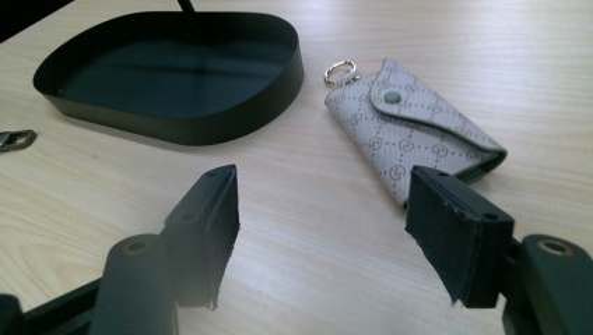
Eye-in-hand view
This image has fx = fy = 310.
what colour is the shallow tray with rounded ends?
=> The tray is black.
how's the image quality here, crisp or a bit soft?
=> It's a bit soft and hazy, but the objects are still easy to make out.
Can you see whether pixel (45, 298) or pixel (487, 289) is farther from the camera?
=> pixel (45, 298)
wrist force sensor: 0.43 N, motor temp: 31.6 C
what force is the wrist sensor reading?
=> 0.43 N
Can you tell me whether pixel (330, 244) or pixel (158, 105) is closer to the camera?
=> pixel (330, 244)
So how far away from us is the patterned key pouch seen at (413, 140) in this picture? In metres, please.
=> about 0.178 m
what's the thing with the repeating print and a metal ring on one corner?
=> a small pouch or wallet
